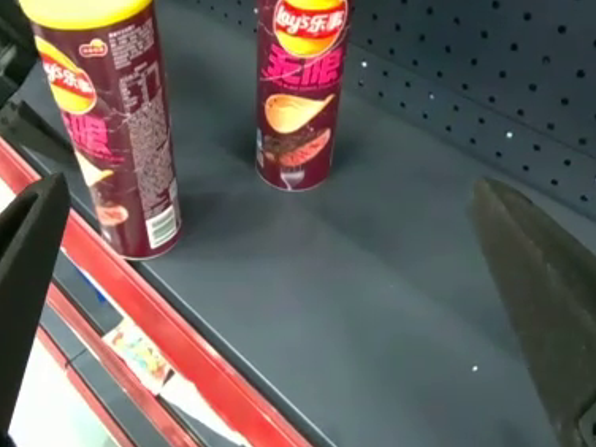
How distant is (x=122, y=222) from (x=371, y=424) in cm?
21.0

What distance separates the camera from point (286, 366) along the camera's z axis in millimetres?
357

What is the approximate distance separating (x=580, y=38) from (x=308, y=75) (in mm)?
195

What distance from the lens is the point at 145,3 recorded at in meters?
0.253

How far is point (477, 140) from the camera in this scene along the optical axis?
50.1cm

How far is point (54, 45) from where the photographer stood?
251 mm

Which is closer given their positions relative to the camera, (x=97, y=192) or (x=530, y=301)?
(x=530, y=301)

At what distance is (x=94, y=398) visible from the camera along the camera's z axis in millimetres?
1166

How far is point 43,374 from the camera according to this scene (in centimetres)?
123.9

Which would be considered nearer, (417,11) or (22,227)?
(22,227)

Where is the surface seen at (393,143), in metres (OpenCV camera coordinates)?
(0.088, -0.075, 0.512)

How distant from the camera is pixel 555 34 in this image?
405mm

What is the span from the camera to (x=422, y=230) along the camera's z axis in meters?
0.445

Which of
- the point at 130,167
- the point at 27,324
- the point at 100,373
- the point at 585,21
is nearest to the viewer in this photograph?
the point at 27,324

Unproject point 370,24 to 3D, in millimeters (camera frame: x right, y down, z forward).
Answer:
(66, -186, 503)

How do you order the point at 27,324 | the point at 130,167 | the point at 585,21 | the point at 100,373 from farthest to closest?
1. the point at 100,373
2. the point at 585,21
3. the point at 130,167
4. the point at 27,324

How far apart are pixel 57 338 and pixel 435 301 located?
1103mm

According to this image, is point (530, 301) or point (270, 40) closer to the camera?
point (530, 301)

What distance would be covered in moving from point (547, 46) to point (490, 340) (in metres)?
0.219

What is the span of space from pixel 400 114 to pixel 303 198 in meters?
0.150

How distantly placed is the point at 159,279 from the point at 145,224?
0.162 ft

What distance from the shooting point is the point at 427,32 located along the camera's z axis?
0.470m

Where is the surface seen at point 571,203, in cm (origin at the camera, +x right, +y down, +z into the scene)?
(22.5, -1.7, 47.6)
